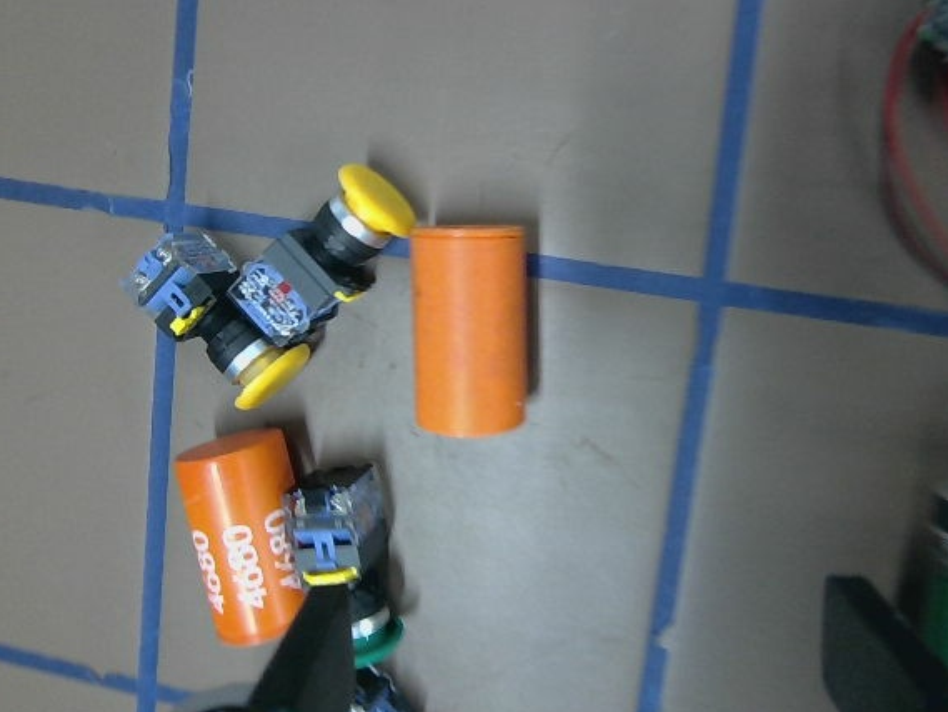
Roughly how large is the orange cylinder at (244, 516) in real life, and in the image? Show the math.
Physical size ≈ 8.7 cm
Endpoints: (226, 437), (273, 637)
Size in the image = √((273 - 226)² + (637 - 437)²) = 205 px
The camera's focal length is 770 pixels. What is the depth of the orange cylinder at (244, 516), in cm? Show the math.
Depth = focal length × physical size / size in the image = 770 × 8.7 / 205 = 32.7 cm
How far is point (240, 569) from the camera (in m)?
0.32
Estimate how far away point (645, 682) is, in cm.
34.7
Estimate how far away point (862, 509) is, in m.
0.32
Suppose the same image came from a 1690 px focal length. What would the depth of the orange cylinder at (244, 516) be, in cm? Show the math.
Depth = focal length × physical size / size in the image = 1690 × 8.7 / 205 = 71.7 cm
